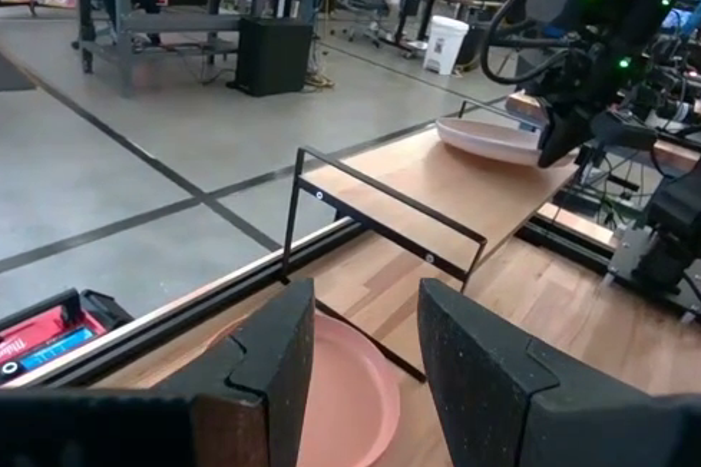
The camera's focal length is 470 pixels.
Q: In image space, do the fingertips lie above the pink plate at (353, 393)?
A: Yes
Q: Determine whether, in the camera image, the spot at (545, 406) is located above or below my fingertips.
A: Below
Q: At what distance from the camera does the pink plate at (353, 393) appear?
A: About 17.4 inches
